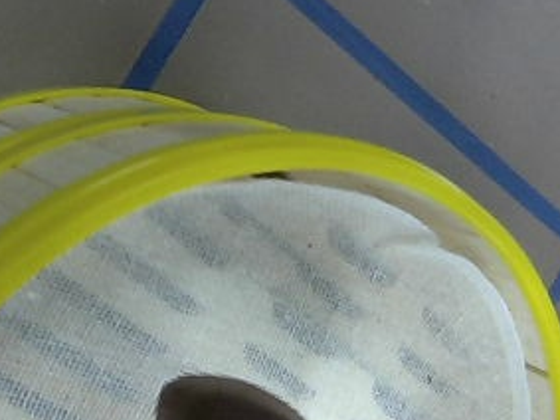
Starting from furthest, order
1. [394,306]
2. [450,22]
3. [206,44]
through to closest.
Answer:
1. [450,22]
2. [206,44]
3. [394,306]

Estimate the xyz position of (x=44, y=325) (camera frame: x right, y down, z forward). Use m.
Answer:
(-0.056, 0.028, 0.215)

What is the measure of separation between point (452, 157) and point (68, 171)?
0.234 m

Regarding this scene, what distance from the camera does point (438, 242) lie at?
0.258 meters

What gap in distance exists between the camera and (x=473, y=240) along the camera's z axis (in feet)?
0.814

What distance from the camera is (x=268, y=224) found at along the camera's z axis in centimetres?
24.2

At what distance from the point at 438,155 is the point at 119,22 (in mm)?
156

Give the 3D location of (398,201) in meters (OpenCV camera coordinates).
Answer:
(0.030, -0.002, 0.240)

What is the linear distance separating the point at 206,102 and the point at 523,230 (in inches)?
7.08

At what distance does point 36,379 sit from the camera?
0.217 meters

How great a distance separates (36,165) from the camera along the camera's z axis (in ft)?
0.687

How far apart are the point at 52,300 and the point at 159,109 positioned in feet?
0.216

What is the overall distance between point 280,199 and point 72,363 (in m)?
0.067

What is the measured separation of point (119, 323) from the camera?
0.227 metres

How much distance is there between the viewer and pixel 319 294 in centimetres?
26.0

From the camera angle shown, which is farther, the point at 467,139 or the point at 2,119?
the point at 467,139

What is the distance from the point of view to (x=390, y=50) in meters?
0.369

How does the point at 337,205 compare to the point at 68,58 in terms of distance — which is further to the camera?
the point at 68,58

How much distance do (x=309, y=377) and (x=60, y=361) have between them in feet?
0.255

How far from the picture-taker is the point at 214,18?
0.323 meters

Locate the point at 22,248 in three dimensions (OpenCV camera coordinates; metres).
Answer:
(-0.051, 0.008, 0.177)

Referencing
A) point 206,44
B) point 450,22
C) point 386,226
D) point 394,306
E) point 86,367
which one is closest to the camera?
point 86,367

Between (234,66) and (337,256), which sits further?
(234,66)
